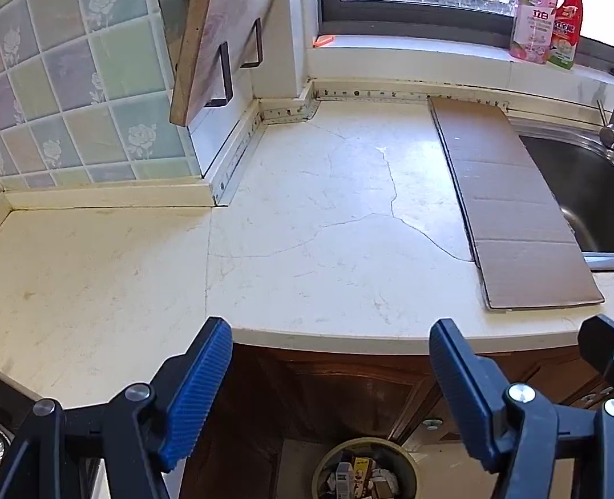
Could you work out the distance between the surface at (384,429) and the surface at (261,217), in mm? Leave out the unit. 524
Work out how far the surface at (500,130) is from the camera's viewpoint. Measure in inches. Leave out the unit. 22.9
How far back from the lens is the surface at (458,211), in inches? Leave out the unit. 17.5
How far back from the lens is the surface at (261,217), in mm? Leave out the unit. 465
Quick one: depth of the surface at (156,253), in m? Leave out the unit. 0.435
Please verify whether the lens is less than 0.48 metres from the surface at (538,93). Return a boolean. false
